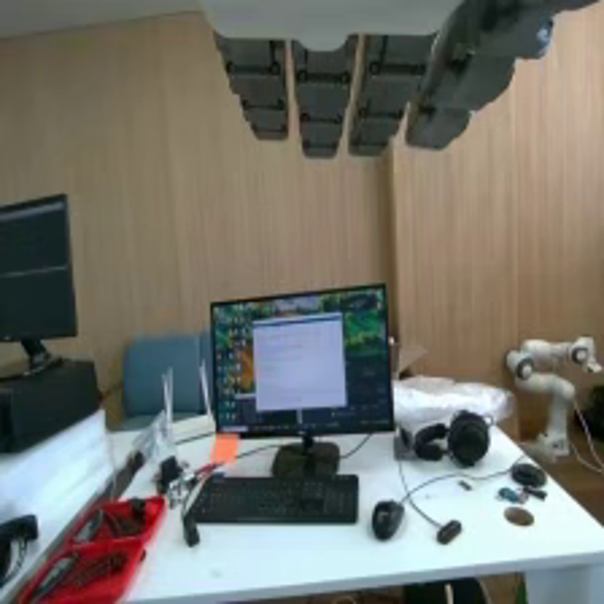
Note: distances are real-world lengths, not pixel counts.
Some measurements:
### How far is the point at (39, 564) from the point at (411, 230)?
233.4 cm or so.

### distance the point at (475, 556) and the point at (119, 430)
That's roughly 235.1 cm.

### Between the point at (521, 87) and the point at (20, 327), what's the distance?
~305.0 cm

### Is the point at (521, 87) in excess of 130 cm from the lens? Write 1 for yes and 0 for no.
1

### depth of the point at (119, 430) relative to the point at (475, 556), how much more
Depth difference is 171.1 cm.

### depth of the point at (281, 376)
Estimated at 111.8 cm.

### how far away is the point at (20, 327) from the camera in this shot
114.9 cm or so.

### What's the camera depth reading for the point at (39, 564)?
The camera is 86.9 cm from the point at (39, 564).

